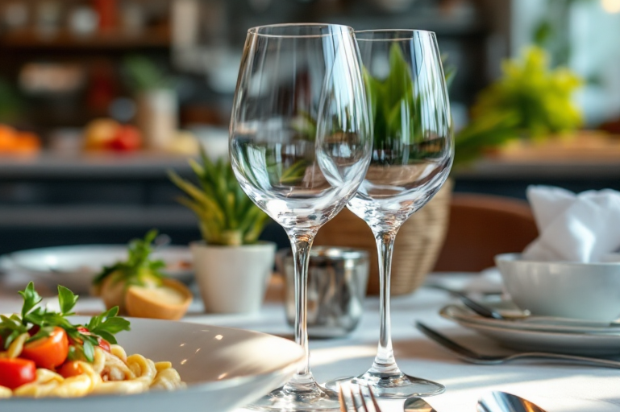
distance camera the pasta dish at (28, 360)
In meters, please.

Roughly 0.794 m.

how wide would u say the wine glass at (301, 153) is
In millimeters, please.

80 mm

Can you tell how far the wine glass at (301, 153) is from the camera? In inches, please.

Estimated at 34.6 in.

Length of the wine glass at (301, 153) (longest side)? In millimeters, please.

That's around 230 mm.

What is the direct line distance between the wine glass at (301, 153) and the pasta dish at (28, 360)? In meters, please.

I'd say 0.210 m.

